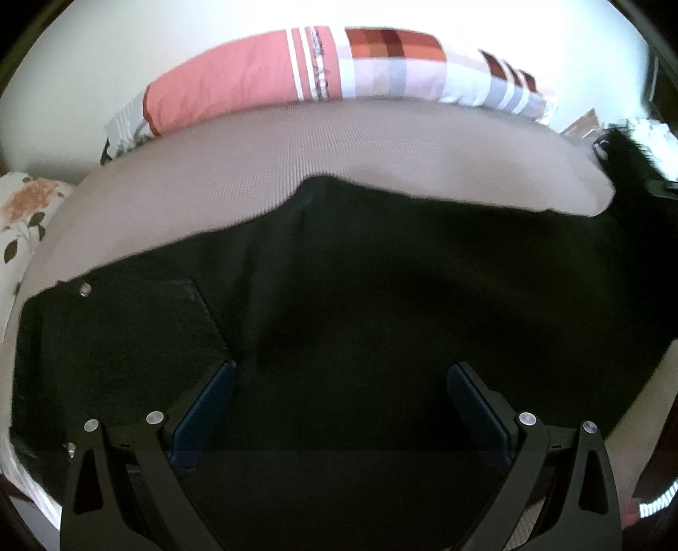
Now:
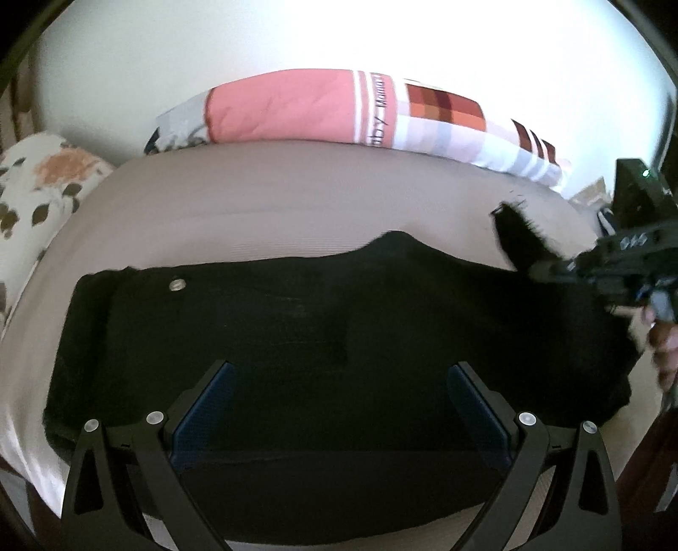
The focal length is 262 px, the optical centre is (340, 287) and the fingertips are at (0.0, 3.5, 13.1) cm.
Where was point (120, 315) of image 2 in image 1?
[51, 330]
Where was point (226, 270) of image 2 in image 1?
[129, 263]
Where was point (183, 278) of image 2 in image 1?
[90, 282]
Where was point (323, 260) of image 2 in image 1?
[245, 229]
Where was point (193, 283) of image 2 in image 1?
[102, 285]
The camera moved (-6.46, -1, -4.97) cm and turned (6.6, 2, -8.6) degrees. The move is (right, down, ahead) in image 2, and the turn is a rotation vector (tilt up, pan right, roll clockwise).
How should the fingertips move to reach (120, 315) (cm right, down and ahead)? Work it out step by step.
Same point in image 1: (51, 330)
Lens distortion: too large to triangulate
Estimated depth ≈ 14.0 cm
Right of the camera ≈ -16.1 cm
Down from the camera ≈ 2.0 cm
Offset = (right, down, depth) − fingertips = (-16.1, 2.0, 14.0) − (0.0, 3.5, 13.1) = (-16.1, -1.5, 0.9) cm
Is that point where the fingertips would close? no
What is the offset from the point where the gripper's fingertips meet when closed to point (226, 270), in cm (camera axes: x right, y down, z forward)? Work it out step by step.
Same point in image 1: (129, 263)
Lens distortion: too large to triangulate
Estimated depth ≈ 19.1 cm
Right of the camera ≈ -8.9 cm
Down from the camera ≈ -1.4 cm
Offset = (right, down, depth) − fingertips = (-8.9, -1.4, 19.1) − (0.0, 3.5, 13.1) = (-8.9, -4.9, 6.0) cm
Is that point where the fingertips would close? no
